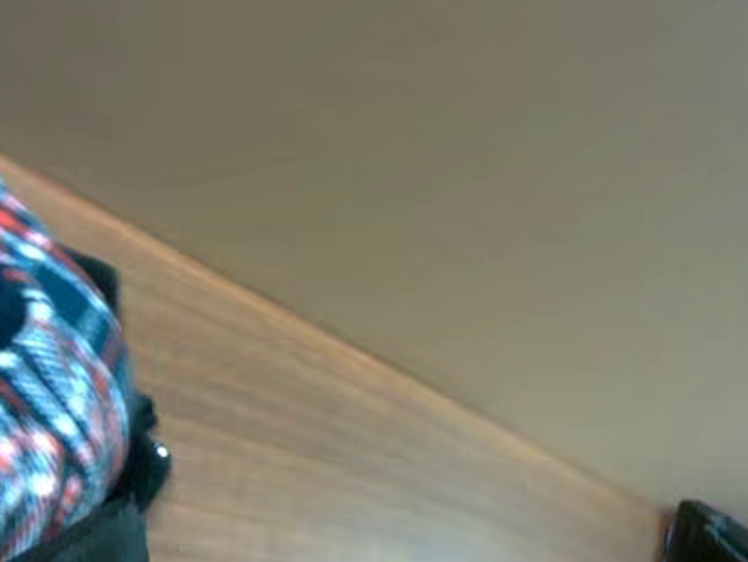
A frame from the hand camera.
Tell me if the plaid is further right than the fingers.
nope
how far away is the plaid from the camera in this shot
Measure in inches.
It's 7.2 inches away.
